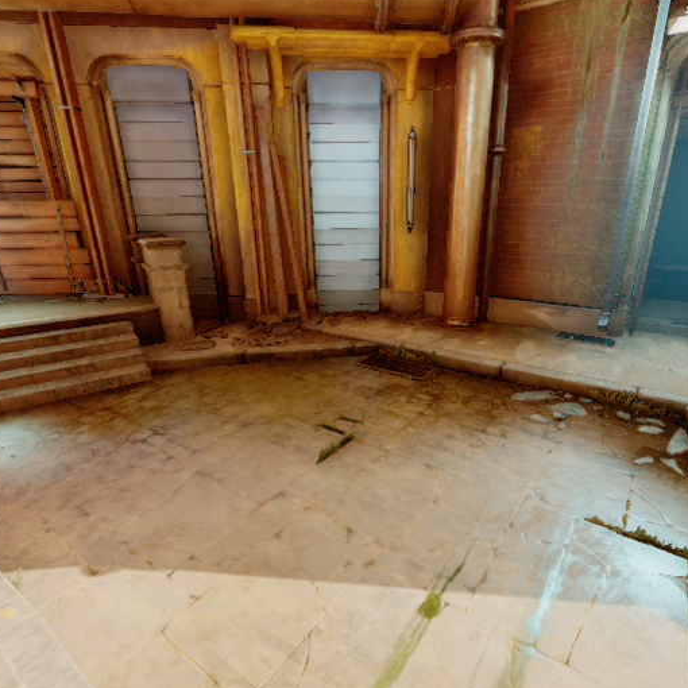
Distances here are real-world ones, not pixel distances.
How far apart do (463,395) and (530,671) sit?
10.6 ft

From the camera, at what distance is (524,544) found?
283 centimetres

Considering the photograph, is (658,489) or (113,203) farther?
(113,203)

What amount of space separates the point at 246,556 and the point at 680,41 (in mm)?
7467

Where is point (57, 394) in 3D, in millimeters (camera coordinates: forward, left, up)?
(5300, 3378, -614)

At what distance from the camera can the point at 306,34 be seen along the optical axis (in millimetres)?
6113

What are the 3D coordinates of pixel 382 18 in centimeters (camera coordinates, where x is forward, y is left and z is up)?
(574, -52, 421)

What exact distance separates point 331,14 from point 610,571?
6.82 meters

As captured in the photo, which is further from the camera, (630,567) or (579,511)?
(579,511)

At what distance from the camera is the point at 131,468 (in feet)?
12.7

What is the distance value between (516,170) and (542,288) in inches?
72.6

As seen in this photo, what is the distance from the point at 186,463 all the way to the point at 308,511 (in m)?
1.34

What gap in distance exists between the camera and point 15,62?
22.4 feet

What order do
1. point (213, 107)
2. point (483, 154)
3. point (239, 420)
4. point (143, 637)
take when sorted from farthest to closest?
point (213, 107)
point (483, 154)
point (239, 420)
point (143, 637)

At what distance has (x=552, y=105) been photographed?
6.06 meters

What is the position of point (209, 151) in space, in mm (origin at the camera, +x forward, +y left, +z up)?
(7226, 2140, 3079)

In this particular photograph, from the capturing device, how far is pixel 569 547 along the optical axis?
9.15 ft

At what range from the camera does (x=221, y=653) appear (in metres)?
2.23

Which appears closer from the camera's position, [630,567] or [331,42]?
[630,567]

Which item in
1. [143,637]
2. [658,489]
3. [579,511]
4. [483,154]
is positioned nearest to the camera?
[143,637]

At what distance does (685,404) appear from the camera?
13.9 ft

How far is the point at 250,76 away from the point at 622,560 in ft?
24.1

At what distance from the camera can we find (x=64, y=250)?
745cm
